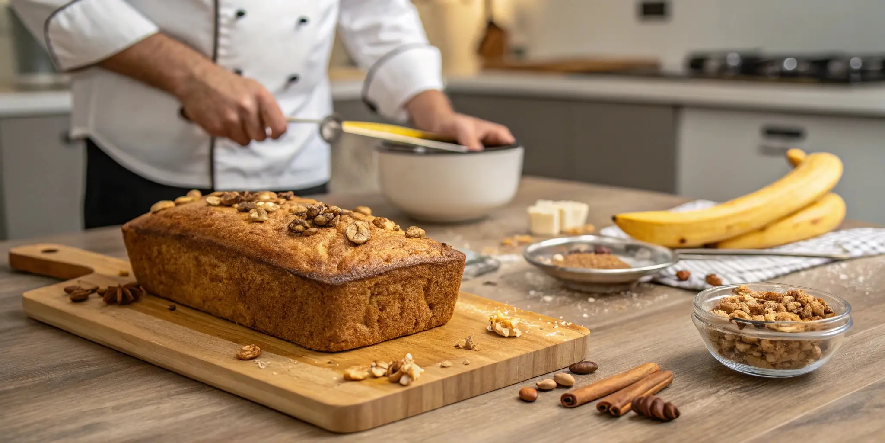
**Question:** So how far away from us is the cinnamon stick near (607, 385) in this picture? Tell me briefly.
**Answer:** Somewhere near 33.4 in.

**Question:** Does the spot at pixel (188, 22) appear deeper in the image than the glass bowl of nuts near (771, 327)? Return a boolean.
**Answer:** true

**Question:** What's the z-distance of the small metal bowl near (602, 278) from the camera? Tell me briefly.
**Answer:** 41.0 in or so.

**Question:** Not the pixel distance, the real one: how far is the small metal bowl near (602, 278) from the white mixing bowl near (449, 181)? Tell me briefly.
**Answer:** Somewhere around 10.9 in.

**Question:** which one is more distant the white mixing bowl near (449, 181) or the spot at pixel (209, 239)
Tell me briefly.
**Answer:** The white mixing bowl near (449, 181).

